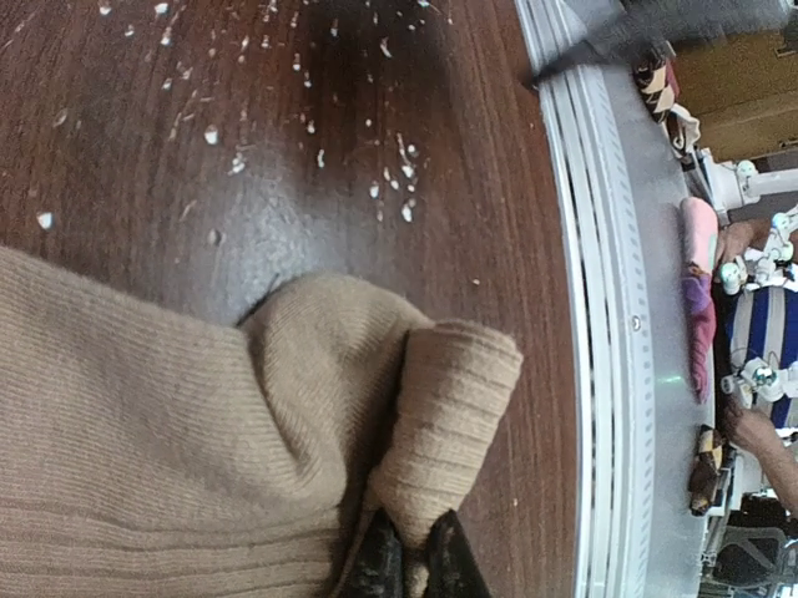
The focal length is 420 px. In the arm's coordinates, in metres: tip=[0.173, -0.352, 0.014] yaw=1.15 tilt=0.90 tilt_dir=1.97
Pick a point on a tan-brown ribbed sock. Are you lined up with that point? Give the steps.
Tan-brown ribbed sock: pixel (187, 457)
Going straight down, the gripper lands at: (379, 515)
Error right in the image ≈ -0.052 m
Error up in the image ≈ 0.021 m
Image right, in the arm's axes = (cos(yaw), sin(yaw)) = (cos(1.15), sin(1.15)) = (0.408, 0.913)
Image up, in the arm's axes = (-sin(yaw), cos(yaw)) = (-0.913, 0.408)
Move = error right × image right + error up × image up = -0.052 × (0.408, 0.913) + 0.021 × (-0.913, 0.408) = (-0.040, -0.039) m
New position = tip + move = (0.173, -0.352) + (-0.040, -0.039) = (0.133, -0.391) m
Length of the move = √((-0.040)² + (-0.039)²) = 0.056 m
Lined up (within 0.02 m)? 0.056 ≥ 0.02, so no
